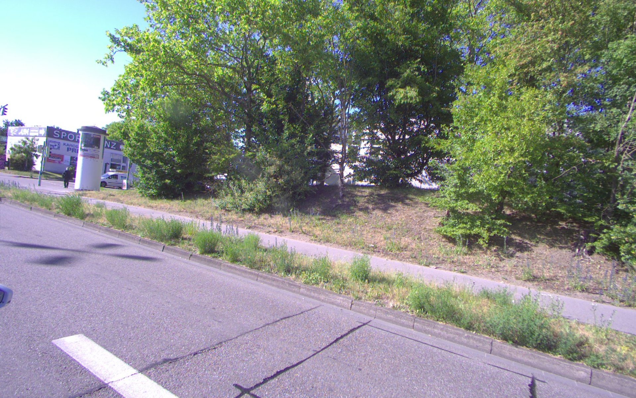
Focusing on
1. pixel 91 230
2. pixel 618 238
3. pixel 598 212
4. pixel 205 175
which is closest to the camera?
pixel 618 238

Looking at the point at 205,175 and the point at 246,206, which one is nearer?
the point at 246,206

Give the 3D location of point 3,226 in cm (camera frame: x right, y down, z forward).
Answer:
(-797, 46, 824)

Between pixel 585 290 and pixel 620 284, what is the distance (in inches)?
42.8

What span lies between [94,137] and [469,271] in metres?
22.9

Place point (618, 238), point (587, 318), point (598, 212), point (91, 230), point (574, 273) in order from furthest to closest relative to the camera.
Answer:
point (91, 230)
point (598, 212)
point (574, 273)
point (618, 238)
point (587, 318)

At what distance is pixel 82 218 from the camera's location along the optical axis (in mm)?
10419

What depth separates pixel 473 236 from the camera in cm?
988

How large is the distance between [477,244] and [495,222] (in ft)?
2.71

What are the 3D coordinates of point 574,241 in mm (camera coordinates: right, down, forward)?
(7292, 925, 9356)

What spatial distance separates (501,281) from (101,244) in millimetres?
9545

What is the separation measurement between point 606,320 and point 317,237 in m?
7.32

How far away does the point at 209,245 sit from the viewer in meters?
7.40

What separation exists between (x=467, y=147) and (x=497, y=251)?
125 inches

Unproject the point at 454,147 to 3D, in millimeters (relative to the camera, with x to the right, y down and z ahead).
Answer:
(4766, -2056, 11556)

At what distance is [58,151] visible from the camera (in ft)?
153

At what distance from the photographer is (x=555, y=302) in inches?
229

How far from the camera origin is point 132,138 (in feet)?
53.6

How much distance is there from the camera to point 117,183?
38.2m

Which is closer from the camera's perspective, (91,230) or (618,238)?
(618,238)

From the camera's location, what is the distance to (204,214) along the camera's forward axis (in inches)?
549

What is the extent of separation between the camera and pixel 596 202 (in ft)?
29.0

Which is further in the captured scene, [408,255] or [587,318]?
[408,255]
